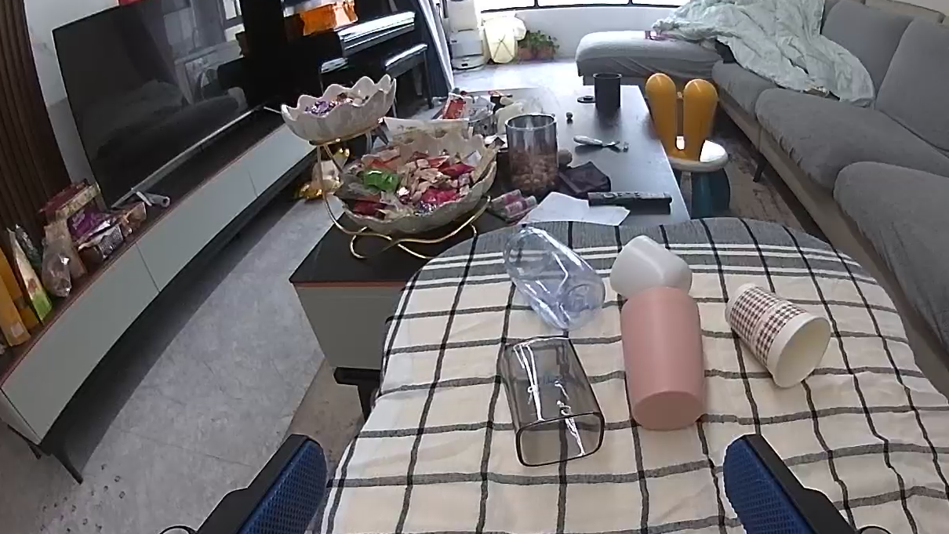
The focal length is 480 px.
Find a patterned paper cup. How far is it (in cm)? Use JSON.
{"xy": [789, 340], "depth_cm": 36.2}
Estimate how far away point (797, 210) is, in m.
1.556
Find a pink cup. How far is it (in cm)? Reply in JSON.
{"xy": [663, 348], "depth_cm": 37.1}
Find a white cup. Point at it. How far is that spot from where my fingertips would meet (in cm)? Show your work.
Where the fingertips would meet: pixel (523, 427), depth ≈ 13.1 cm
White cup: pixel (641, 267), depth ≈ 46.7 cm
Forward = object depth - fingertip depth = 46.7 - 13.1 = 33.6 cm
Right of the fingertips ≈ 11.6 cm
Down from the fingertips ≈ -6.9 cm
Total distance = sqrt(forward^2 + right^2 + down^2) = sqrt(33.6^2 + 11.6^2 + (-6.9)^2) = 36.2 cm
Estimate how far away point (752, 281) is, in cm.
51.8
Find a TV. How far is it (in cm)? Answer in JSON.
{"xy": [153, 71], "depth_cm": 134.9}
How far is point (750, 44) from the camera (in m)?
1.876
